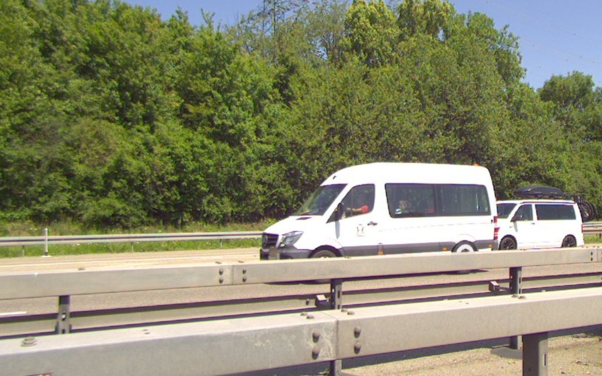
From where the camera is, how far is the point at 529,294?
6013mm

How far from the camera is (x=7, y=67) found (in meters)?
29.6

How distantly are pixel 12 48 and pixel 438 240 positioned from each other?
2433cm

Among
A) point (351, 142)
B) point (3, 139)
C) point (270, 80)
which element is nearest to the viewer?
point (3, 139)

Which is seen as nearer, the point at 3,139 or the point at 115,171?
the point at 3,139

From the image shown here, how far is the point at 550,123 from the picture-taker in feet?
173

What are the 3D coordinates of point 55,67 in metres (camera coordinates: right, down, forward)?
(-13.72, -6.56, 35.14)

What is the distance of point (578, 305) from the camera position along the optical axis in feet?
25.3

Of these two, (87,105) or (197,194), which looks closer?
(87,105)

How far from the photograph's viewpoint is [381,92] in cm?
3681

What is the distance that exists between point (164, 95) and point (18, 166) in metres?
7.90

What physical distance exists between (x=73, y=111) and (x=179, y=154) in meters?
6.32

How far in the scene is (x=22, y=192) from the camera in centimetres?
2862

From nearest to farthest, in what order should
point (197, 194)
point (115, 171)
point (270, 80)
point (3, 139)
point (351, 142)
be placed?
1. point (3, 139)
2. point (115, 171)
3. point (197, 194)
4. point (351, 142)
5. point (270, 80)

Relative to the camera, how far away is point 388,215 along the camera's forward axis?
1313 cm

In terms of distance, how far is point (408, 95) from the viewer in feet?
122

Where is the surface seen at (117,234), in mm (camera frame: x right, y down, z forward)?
(-7638, 1928, 25786)

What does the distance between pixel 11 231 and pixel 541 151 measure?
38.0m

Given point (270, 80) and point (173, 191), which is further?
point (270, 80)

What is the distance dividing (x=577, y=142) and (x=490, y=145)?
57.9 ft

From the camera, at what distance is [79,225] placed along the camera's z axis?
29.0 metres

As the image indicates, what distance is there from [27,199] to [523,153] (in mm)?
34199

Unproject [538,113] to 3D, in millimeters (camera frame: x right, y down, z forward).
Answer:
(21547, -6537, 49499)
